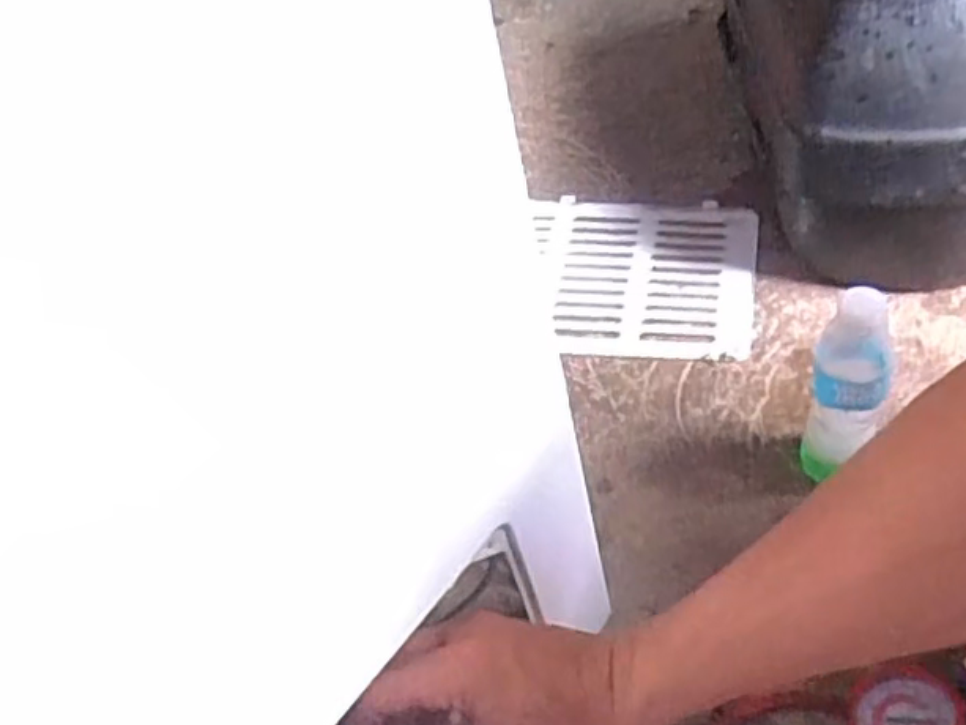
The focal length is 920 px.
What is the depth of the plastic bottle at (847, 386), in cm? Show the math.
Endpoints: (856, 287), (829, 479)
Actual size ~ 14.2 cm
Size in pixels = sqrt((856 - 829)**2 + (479 - 287)**2) = 194 px
Distance from the camera = focal length * actual size / size in pixels = 920 * 14.2 / 194 = 67.3 cm
